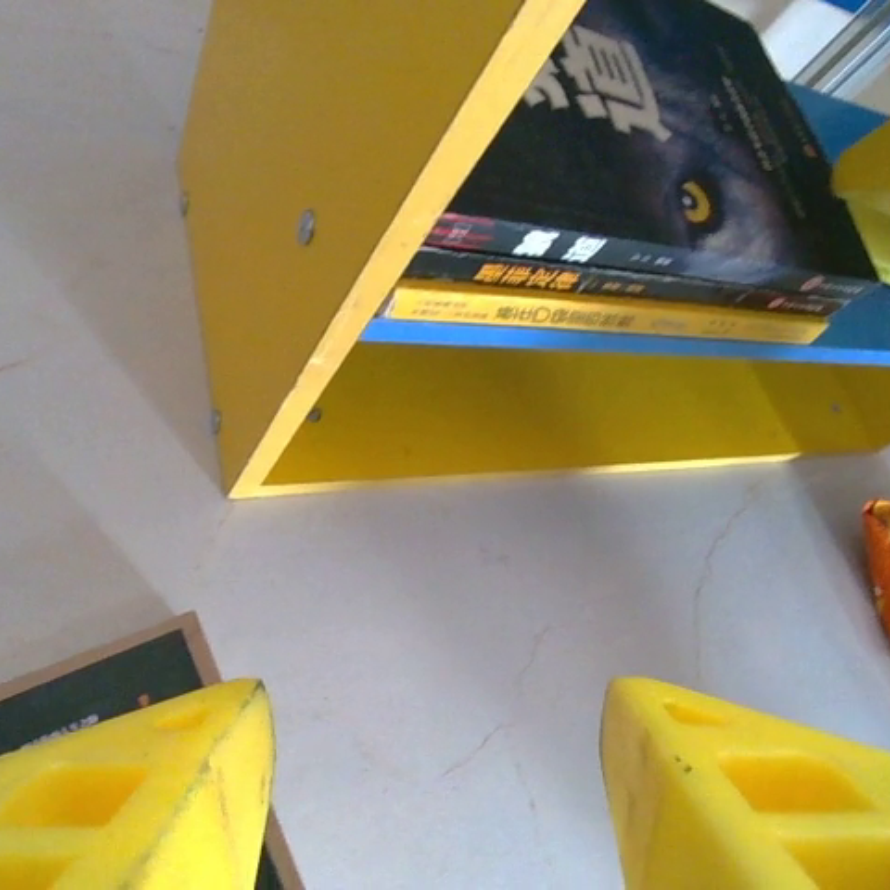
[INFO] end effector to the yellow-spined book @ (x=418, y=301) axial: 14.1 cm
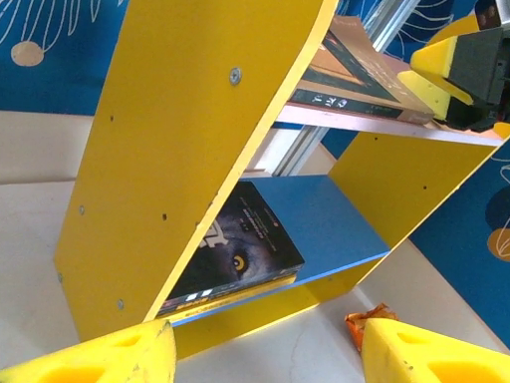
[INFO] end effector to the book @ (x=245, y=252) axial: 31.5 cm
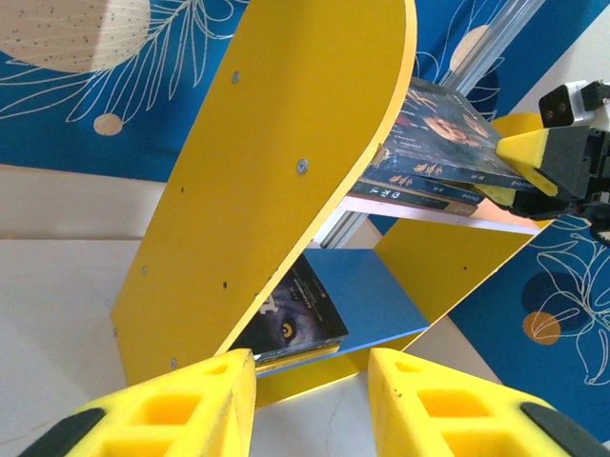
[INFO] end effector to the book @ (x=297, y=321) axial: 30.2 cm
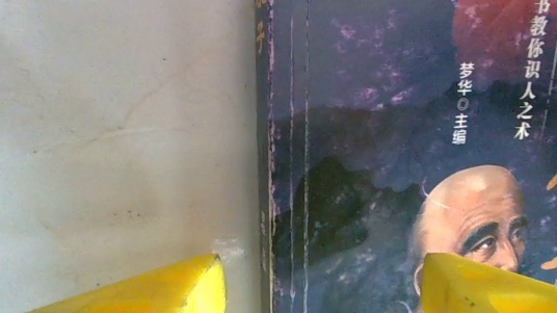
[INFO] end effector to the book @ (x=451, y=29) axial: 2.8 cm
